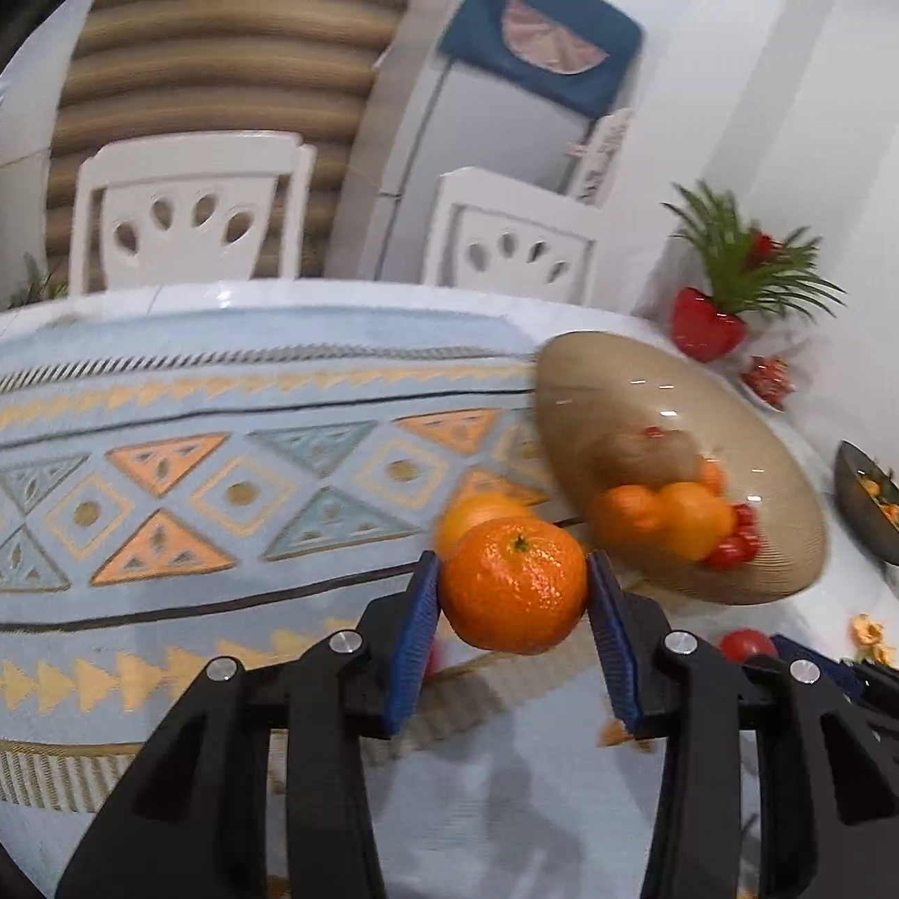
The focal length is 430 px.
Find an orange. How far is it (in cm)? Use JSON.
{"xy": [512, 588], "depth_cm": 10.4}
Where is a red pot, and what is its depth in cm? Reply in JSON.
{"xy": [705, 332], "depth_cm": 70.6}
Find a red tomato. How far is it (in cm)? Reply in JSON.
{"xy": [739, 647], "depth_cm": 15.9}
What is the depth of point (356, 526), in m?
0.221
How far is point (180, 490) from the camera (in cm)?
18.4
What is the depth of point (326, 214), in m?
1.365
